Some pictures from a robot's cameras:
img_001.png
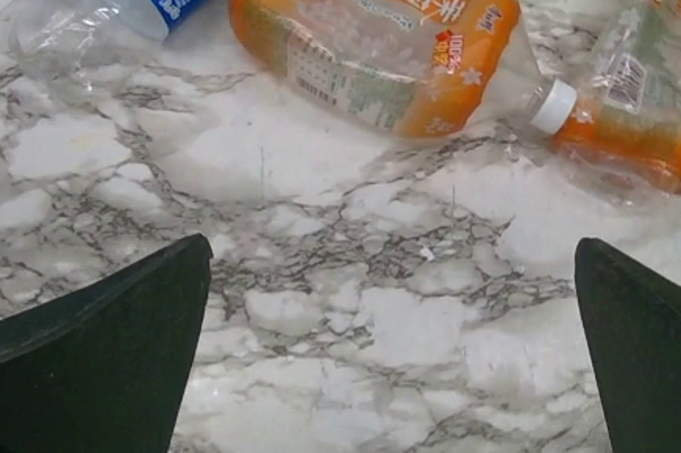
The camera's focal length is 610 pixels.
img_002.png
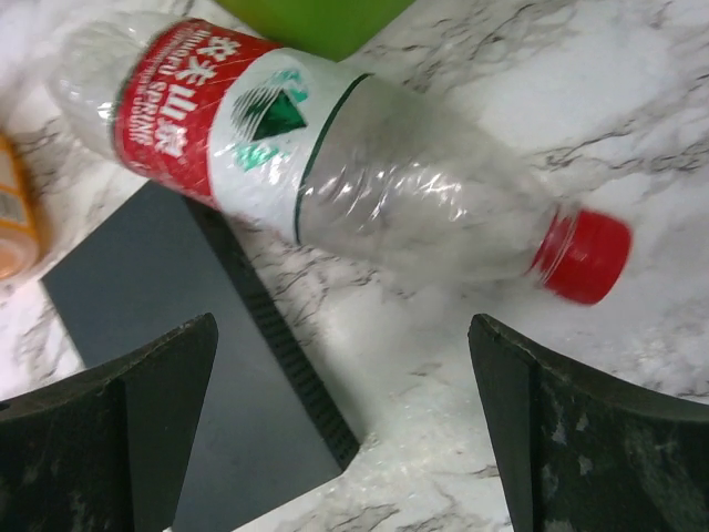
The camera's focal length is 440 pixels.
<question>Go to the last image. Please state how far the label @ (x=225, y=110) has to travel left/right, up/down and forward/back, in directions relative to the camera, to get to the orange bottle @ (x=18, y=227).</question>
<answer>left 5.3 in / down 1.3 in / forward 3.2 in</answer>
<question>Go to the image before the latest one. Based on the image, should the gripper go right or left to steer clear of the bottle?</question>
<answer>right</answer>
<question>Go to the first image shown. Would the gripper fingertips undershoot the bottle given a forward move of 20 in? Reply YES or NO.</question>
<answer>NO</answer>
